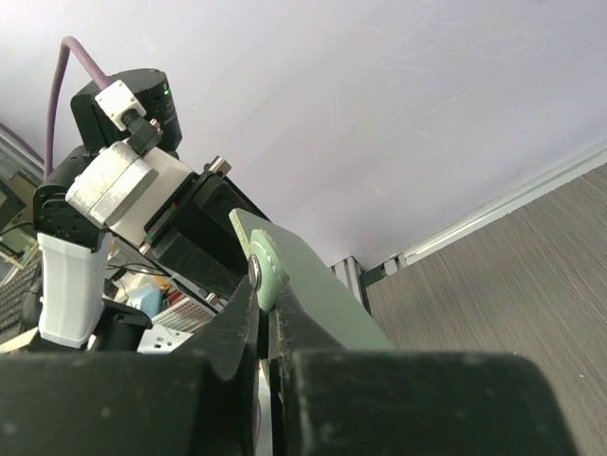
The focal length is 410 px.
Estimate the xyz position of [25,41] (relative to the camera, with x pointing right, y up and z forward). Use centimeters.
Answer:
(-39.3, 26.4, 54.9)

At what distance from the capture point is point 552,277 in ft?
1.780

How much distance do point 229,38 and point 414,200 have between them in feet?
1.359

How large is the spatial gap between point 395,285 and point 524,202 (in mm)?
235

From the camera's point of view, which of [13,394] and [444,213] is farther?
[444,213]

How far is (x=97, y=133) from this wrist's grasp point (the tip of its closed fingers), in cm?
22.0

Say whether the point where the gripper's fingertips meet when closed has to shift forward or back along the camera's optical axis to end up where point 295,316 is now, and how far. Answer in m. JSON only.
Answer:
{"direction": "back", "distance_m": 0.048}

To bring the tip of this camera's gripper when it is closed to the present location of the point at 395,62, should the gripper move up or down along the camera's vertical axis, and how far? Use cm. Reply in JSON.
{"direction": "up", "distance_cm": 25.8}

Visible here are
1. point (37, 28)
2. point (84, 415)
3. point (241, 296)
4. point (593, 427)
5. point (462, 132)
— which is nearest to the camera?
point (84, 415)

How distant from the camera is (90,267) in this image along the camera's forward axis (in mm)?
377

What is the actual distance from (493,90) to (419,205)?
0.219 m

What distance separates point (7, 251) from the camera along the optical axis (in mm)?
3693

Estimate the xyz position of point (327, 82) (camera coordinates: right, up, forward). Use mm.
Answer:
(35, 216, 616)

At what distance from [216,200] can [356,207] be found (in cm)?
53.4

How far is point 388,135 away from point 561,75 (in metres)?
0.256

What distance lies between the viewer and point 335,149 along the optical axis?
2.246 feet

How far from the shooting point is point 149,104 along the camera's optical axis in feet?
0.902

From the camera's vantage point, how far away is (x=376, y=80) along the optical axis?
24.31 inches

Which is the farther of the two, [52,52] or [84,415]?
[52,52]

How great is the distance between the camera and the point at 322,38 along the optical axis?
0.577 metres

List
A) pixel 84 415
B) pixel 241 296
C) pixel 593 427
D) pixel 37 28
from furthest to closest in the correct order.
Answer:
pixel 37 28, pixel 593 427, pixel 241 296, pixel 84 415

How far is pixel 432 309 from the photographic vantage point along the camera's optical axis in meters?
0.623

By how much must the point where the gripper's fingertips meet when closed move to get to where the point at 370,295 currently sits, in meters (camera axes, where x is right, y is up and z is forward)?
(0.129, -0.098, 0.570)

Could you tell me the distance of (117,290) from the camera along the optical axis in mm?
1218

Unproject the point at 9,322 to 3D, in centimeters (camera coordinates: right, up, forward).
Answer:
(-50.9, -16.4, 66.7)

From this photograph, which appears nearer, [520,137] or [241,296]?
[241,296]

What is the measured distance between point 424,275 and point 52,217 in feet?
1.765
